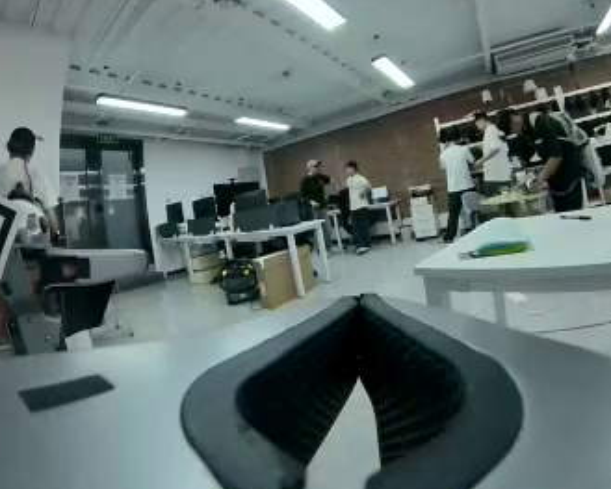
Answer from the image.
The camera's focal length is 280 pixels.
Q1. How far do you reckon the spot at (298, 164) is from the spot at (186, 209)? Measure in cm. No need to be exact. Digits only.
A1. 264

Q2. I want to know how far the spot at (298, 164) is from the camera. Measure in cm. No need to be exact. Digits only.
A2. 645

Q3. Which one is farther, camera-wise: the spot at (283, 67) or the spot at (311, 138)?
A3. spot at (311, 138)

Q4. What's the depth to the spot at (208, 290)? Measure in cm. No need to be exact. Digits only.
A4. 406

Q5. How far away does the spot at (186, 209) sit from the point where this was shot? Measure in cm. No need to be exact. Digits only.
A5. 567

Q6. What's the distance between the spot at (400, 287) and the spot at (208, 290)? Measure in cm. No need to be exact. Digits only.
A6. 260

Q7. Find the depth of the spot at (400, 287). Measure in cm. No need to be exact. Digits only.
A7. 280

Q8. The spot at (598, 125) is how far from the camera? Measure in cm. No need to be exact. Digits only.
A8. 246

